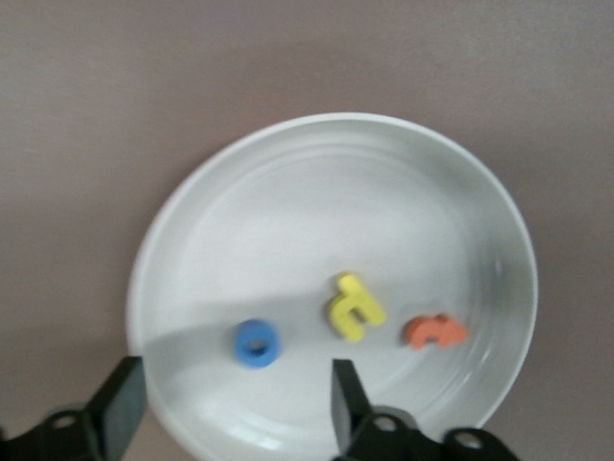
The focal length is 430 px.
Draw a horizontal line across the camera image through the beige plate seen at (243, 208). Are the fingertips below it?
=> Yes.
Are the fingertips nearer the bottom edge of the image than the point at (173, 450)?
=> No.
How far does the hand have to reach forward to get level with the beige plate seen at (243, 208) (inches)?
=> Approx. 2.1 inches.
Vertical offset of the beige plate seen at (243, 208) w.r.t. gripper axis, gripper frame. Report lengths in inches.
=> Up by 2.4 inches.
